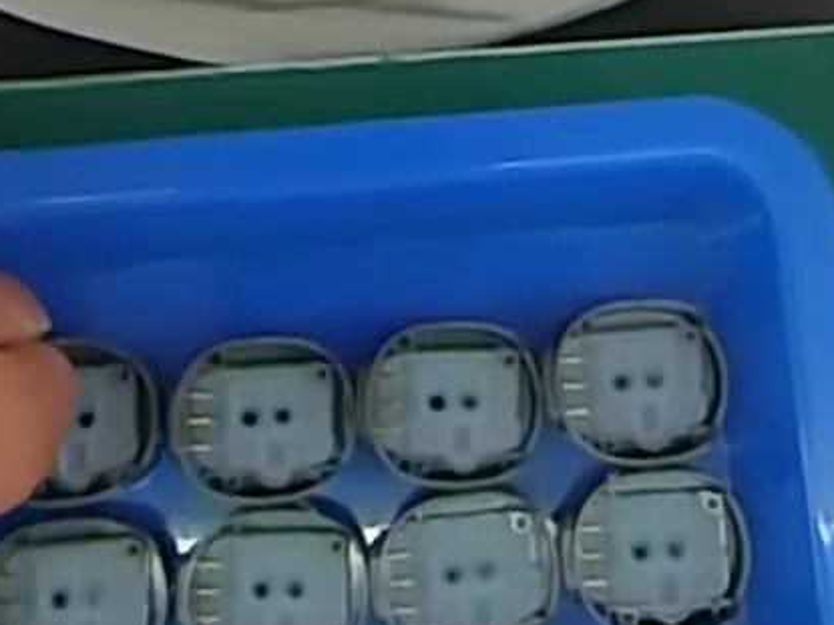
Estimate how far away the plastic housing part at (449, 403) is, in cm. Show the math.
Edge pixels: (361, 402), (536, 402)
Actual size ≈ 2.8 cm
Size in pixels = 536 - 361 = 175 px
Focal length ≈ 1400 px
Distance from the camera = focal length · actual size / size in pixels = 1400 · 2.8 / 175 = 22.4 cm
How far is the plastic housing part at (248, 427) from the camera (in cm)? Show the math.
Edge pixels: (170, 421), (347, 423)
Actual size ≈ 2.8 cm
Size in pixels = √((347 - 170)² + (423 - 421)²) = 177 px
Distance from the camera = focal length · actual size / size in pixels = 1400 · 2.8 / 177 = 22.1 cm
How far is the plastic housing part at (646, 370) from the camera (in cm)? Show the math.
Edge pixels: (549, 380), (722, 380)
Actual size ≈ 2.8 cm
Size in pixels = 722 - 549 = 173 px
Distance from the camera = focal length · actual size / size in pixels = 1400 · 2.8 / 173 = 22.7 cm
